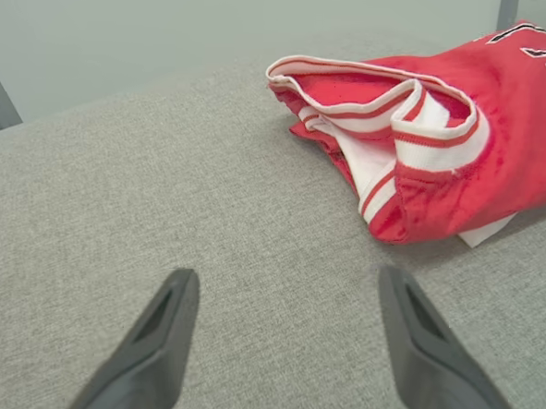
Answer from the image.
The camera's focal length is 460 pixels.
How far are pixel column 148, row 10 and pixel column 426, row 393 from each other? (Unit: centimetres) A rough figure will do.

74 centimetres

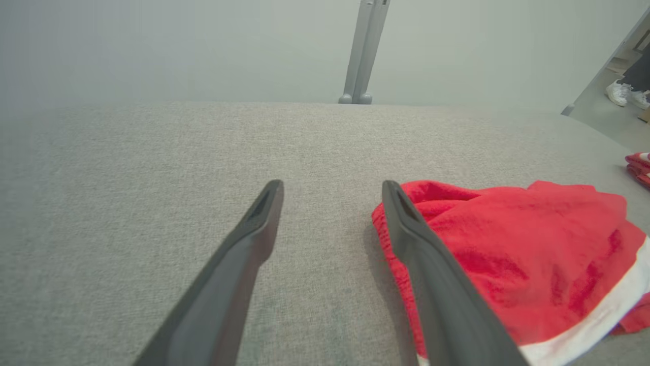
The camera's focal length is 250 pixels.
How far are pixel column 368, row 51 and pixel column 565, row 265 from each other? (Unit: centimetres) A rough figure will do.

61 centimetres

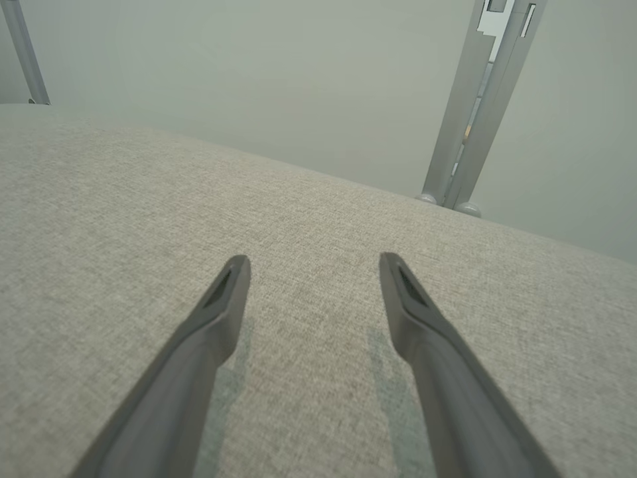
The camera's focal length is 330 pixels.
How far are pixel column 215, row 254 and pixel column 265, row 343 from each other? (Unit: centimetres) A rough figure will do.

5 centimetres

